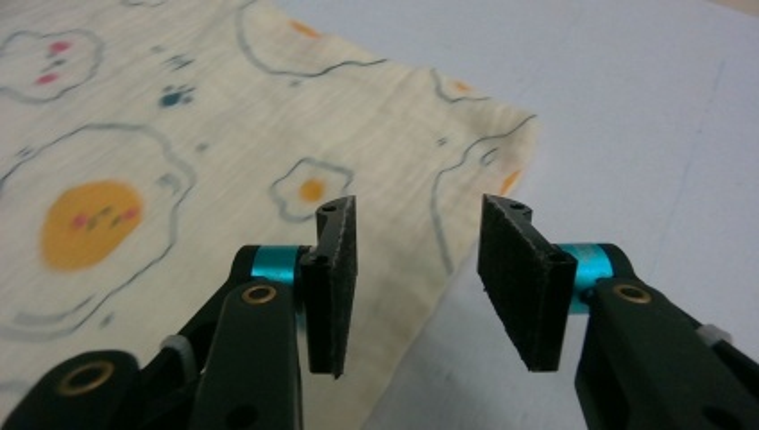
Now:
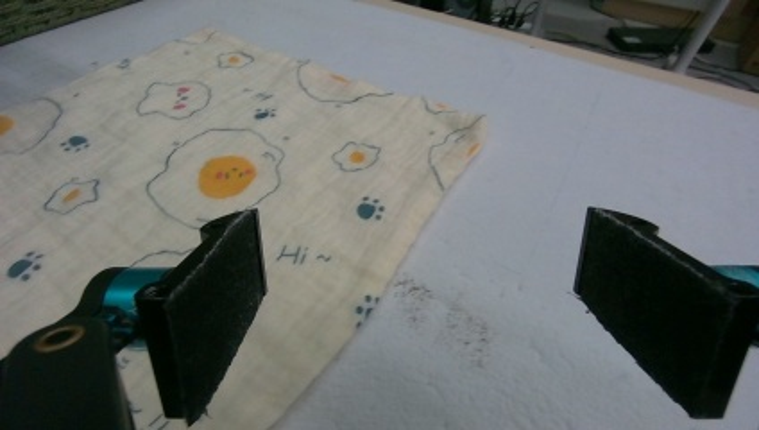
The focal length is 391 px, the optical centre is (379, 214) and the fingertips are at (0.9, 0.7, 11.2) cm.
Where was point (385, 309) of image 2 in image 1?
out of view
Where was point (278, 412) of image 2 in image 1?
out of view
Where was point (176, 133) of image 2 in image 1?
[29, 132]
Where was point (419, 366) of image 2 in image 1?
out of view
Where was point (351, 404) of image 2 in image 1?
out of view
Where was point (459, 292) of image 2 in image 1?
out of view
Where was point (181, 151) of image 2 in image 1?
[28, 168]
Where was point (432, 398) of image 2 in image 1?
out of view
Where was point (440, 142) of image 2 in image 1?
[455, 162]
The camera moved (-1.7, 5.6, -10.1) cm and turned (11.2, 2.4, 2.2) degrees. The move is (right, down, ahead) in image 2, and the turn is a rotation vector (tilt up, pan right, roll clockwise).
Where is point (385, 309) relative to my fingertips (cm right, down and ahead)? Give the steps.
Same point in image 1: out of view, so can't triangulate
Estimated depth ≈ 17.4 cm
Right of the camera = (x − centre x) × depth ÷ focal length = (385 − 379) × 17.4 ÷ 391 = 0.3 cm
Down from the camera = (y − centre y) × depth ÷ focal length = (309 − 214) × 17.4 ÷ 391 = 4.2 cm
From the fingertips = (right, down, depth) − fingertips = (0.3, 4.2, 17.4) − (0.9, 0.7, 11.2) = (-0.6, 3.5, 6.2) cm
Between the fingers? no
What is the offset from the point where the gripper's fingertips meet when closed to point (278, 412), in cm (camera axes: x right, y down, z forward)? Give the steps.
Same point in image 1: out of view, so can't triangulate
Estimated depth ≈ 14.4 cm
Right of the camera = (x − centre x) × depth ÷ focal length = (278 − 379) × 14.4 ÷ 391 = -3.7 cm
Down from the camera = (y − centre y) × depth ÷ focal length = (412 − 214) × 14.4 ÷ 391 = 7.3 cm
From the fingertips = (right, down, depth) − fingertips = (-3.7, 7.3, 14.4) − (0.9, 0.7, 11.2) = (-4.6, 6.6, 3.2) cm
Between the fingers? no
